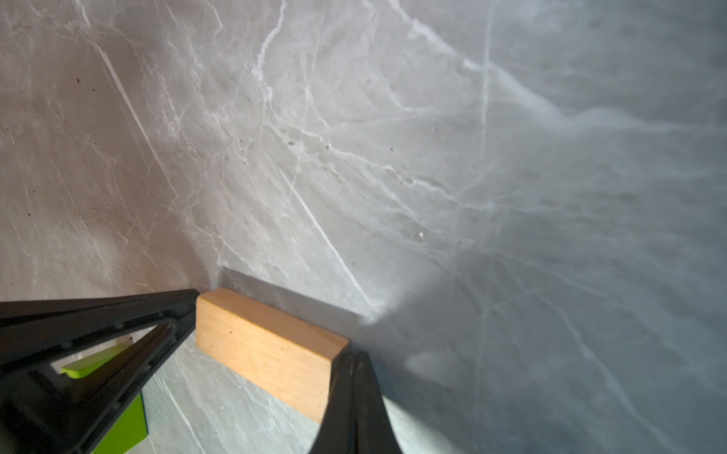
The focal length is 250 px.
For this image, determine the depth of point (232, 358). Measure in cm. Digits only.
11.0
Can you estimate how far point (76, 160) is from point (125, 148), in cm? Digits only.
8.3
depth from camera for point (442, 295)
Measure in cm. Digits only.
8.3
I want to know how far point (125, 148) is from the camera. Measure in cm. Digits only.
17.0
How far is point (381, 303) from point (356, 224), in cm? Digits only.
2.8
